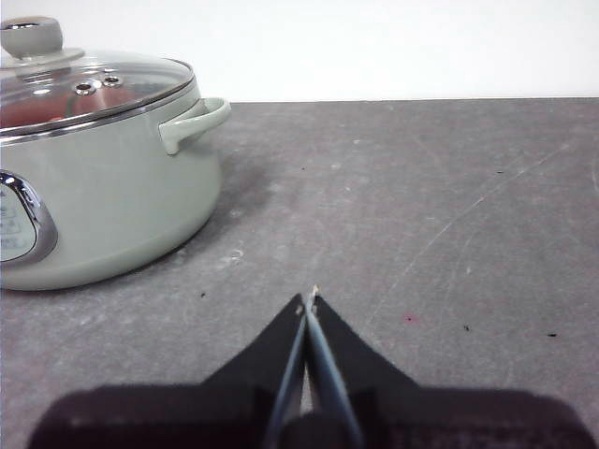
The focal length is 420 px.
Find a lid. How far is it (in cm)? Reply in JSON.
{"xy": [54, 86], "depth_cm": 32.3}
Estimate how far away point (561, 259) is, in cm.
33.9
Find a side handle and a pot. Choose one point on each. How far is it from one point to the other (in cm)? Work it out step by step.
Side handle: pixel (197, 125), depth ≈ 32.2 cm
Pot: pixel (110, 181), depth ≈ 30.4 cm
Gap across the image ≈ 7.2 cm
Depth gap = 32.2 − 30.4 = 1.8 cm
Distance = √(gap across the image² + depth gap²) = √(7.2² + 1.8²) = 7.4 cm
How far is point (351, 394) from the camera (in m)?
0.074
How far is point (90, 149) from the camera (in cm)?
28.9
